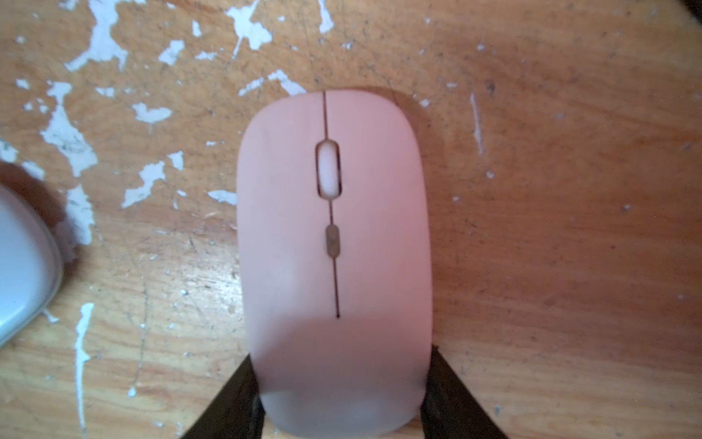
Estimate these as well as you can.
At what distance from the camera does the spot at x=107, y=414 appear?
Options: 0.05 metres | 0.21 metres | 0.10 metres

0.10 metres

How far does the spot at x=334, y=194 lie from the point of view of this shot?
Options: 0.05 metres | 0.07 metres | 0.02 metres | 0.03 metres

0.07 metres

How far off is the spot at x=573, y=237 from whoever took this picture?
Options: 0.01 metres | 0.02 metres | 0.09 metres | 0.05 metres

0.09 metres

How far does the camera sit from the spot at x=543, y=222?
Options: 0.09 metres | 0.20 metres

0.09 metres

